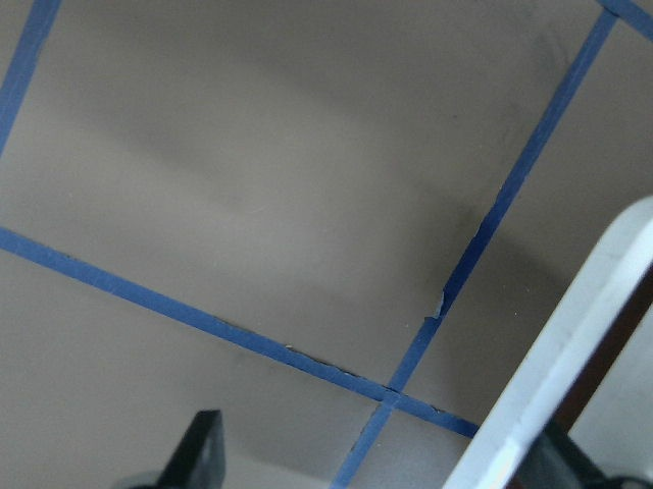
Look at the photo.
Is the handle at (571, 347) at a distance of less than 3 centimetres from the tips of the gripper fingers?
No.
